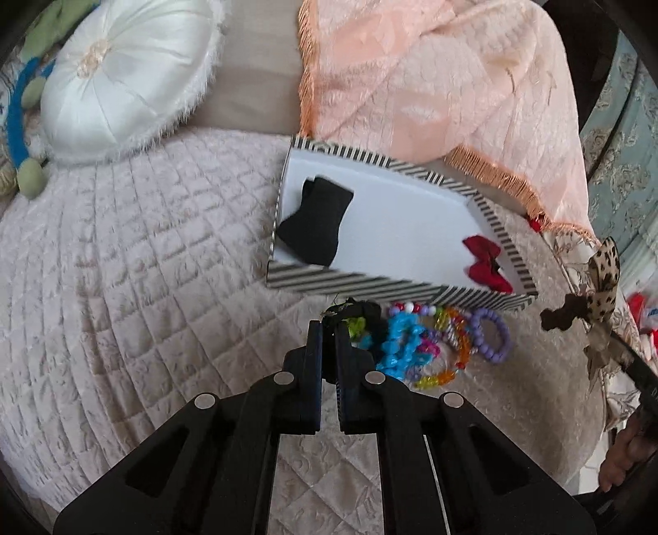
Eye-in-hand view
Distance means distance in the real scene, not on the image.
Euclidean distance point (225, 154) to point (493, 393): 43.8 centimeters
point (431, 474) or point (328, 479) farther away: point (328, 479)
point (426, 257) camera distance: 27.1 centimeters
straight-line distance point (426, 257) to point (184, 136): 41.5 centimeters
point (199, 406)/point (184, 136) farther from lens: point (184, 136)
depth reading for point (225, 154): 32.0 centimeters
